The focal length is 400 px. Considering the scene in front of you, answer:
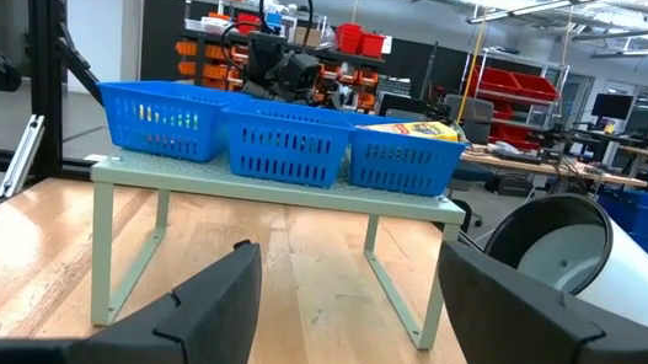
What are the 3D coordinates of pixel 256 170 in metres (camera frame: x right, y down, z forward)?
(-0.059, -0.010, 0.345)

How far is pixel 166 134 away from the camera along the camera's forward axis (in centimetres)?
35.4

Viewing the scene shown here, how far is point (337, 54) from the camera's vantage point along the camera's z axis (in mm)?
2236

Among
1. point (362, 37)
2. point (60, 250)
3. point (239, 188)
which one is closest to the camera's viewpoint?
point (239, 188)

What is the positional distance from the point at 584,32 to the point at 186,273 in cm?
532.8

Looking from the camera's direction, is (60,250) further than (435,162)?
Yes

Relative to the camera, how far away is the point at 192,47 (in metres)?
2.482

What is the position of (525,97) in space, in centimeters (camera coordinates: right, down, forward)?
(205.3, -85.7, 408.3)

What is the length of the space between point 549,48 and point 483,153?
2907 mm

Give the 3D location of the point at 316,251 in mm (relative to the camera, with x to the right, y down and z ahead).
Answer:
(-11, 102, 577)

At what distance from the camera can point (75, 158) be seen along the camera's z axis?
0.753 metres

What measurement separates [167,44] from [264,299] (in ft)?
13.319

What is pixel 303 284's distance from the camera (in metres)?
0.482

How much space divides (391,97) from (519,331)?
226.4 centimetres

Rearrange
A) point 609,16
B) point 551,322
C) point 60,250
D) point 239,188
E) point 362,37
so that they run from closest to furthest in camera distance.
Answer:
1. point 551,322
2. point 239,188
3. point 60,250
4. point 362,37
5. point 609,16

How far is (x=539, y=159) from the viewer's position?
8.508 ft

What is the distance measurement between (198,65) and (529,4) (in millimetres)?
3811

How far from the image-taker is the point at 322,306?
1.449 ft

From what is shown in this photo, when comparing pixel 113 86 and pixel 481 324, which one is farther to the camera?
pixel 113 86

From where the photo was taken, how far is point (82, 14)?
420.6 cm

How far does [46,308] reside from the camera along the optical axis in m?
0.356

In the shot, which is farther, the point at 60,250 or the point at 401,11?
the point at 401,11

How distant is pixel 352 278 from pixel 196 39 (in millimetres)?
2358
